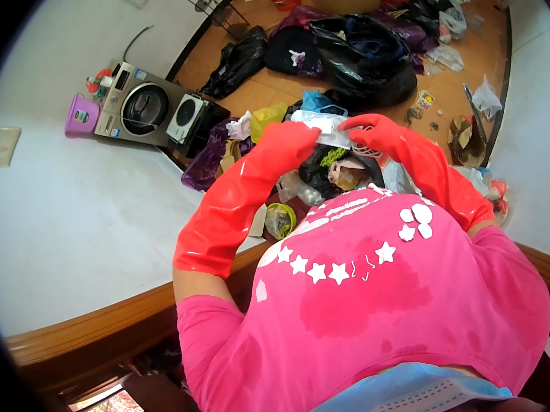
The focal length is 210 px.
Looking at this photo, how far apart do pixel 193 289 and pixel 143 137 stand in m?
1.925

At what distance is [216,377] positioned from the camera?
166 millimetres

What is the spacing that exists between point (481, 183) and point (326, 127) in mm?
753

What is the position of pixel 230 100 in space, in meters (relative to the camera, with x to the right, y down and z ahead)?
(-0.421, -0.942, 1.705)

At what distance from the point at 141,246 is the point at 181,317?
0.666 m

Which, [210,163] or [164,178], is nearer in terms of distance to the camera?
[164,178]

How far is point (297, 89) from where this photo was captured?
1.454 m

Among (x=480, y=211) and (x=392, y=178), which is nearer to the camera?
(x=480, y=211)

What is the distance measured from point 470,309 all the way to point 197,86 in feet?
7.596

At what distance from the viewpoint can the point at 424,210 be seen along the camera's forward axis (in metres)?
0.194

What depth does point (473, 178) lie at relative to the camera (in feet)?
1.945

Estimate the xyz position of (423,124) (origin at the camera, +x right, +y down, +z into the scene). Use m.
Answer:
(0.986, -0.550, 1.084)

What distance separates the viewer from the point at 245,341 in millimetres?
204

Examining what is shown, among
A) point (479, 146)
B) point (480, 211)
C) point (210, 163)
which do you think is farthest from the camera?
point (210, 163)

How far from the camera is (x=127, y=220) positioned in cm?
87.0

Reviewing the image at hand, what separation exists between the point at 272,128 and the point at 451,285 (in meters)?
0.367

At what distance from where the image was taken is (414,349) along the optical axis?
0.383ft

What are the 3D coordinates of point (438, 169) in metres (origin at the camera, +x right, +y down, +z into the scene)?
(0.294, -0.066, 0.294)

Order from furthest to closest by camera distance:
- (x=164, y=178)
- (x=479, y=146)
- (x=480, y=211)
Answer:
(x=164, y=178)
(x=479, y=146)
(x=480, y=211)

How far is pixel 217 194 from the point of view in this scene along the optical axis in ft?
1.214

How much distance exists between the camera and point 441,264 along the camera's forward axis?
15.1 centimetres

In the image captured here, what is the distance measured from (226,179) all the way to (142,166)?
1.513 m

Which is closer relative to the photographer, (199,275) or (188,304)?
(188,304)
